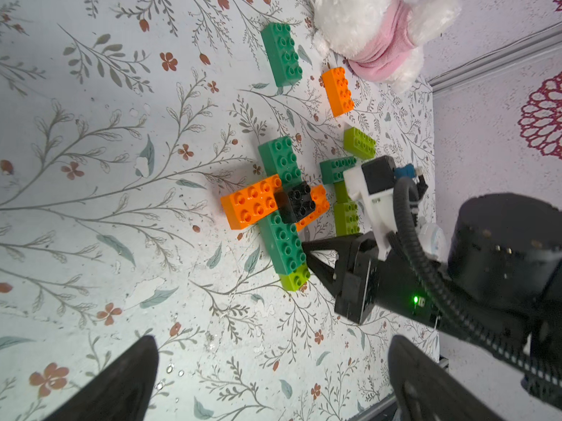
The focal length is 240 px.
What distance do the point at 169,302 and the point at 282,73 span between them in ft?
0.89

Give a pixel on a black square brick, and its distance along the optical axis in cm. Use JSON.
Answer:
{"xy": [295, 201], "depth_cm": 25.0}

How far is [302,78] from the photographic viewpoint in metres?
0.34

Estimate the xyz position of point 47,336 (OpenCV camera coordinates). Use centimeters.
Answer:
(-15.7, 8.0, 15.8)

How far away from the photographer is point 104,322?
0.18m

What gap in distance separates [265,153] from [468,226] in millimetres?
189

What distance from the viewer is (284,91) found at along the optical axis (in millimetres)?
322

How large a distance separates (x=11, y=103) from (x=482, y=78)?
0.92 m

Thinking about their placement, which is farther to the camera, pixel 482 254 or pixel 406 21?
pixel 406 21

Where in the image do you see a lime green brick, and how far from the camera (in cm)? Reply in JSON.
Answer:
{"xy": [295, 279], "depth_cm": 27.7}

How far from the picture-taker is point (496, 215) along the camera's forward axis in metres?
0.16

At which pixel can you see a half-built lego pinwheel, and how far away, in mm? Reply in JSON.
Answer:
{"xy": [277, 212], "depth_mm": 256}

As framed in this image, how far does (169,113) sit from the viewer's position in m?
0.22

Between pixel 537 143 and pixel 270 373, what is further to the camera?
pixel 537 143

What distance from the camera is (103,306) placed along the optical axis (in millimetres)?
180

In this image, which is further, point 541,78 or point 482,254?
point 541,78

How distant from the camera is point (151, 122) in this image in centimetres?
21.1

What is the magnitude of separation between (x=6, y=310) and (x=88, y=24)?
7.90 inches

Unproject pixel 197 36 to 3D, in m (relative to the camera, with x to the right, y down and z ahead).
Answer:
(-0.086, -0.166, 0.246)

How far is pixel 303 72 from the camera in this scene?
0.31m
